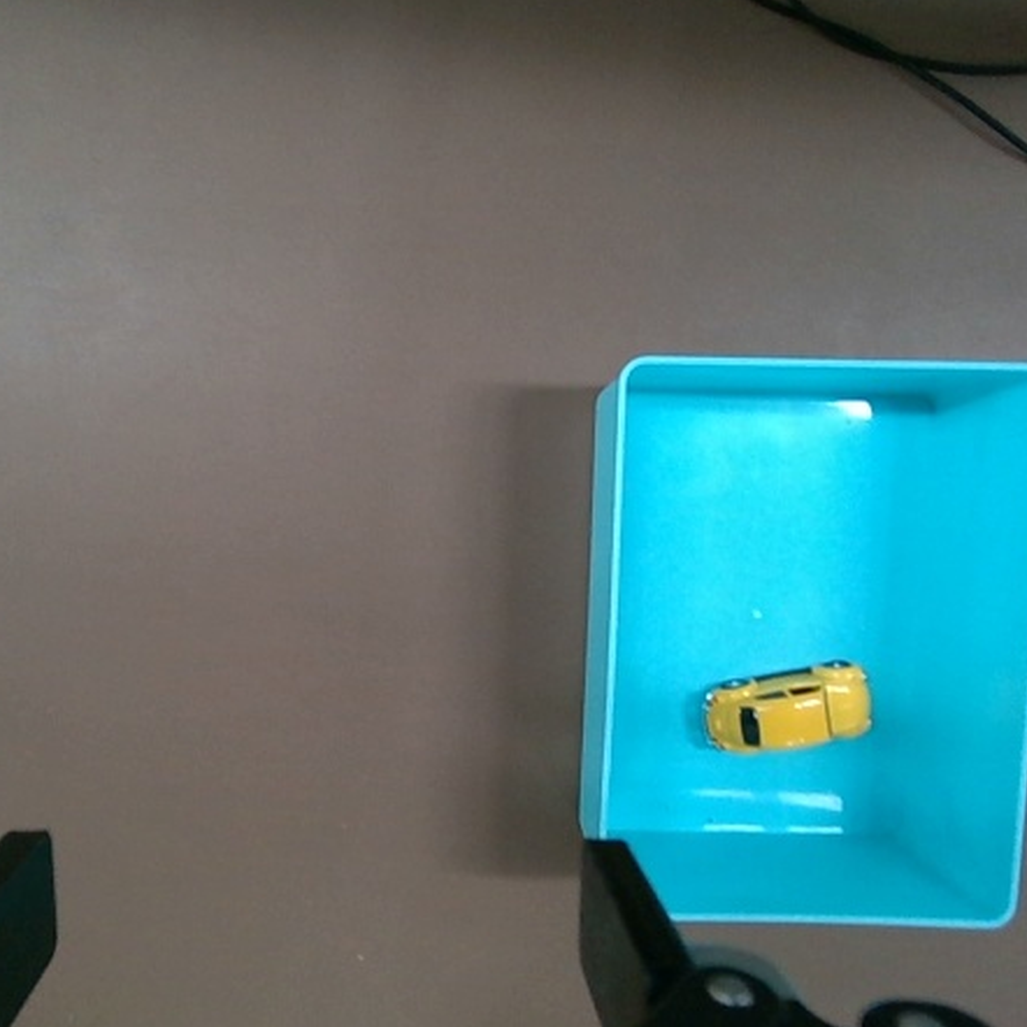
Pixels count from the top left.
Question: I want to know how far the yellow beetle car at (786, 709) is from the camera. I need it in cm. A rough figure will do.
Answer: 57 centimetres

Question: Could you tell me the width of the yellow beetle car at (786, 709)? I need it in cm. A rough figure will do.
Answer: 5 centimetres

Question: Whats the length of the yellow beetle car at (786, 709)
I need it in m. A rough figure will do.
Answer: 0.10 metres

